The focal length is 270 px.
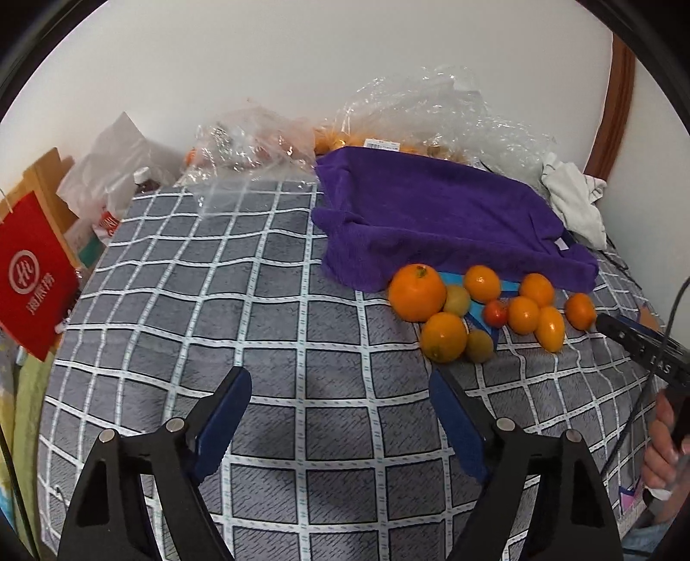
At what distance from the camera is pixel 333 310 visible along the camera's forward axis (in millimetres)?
191

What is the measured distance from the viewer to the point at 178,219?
0.25 metres

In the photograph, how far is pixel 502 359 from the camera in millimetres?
174

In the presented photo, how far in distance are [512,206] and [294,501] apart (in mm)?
451

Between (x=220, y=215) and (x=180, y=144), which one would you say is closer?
(x=220, y=215)

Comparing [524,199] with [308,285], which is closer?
[308,285]

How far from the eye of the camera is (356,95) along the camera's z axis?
0.35 metres

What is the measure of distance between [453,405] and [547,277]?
0.25 m

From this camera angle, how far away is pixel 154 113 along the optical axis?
345mm

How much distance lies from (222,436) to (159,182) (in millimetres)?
455

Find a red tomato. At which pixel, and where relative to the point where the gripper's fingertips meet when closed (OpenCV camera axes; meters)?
(495,313), offset (0.124, -0.024, 0.056)

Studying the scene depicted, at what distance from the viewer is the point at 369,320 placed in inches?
7.47

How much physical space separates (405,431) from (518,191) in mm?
415

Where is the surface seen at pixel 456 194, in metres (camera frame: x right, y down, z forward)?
(0.166, -0.150, 0.332)

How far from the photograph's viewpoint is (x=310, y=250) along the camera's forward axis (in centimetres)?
23.1

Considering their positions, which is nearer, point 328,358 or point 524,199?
point 328,358

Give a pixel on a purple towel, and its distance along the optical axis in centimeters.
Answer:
(436, 216), 28.6 centimeters

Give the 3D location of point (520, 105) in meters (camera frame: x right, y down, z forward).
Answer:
(0.391, -0.424, 0.356)

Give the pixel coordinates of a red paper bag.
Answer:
(32,272)

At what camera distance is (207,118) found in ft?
1.27

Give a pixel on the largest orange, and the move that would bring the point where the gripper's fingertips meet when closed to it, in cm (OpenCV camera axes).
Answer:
(416, 292), offset (5.1, -3.9, 4.2)
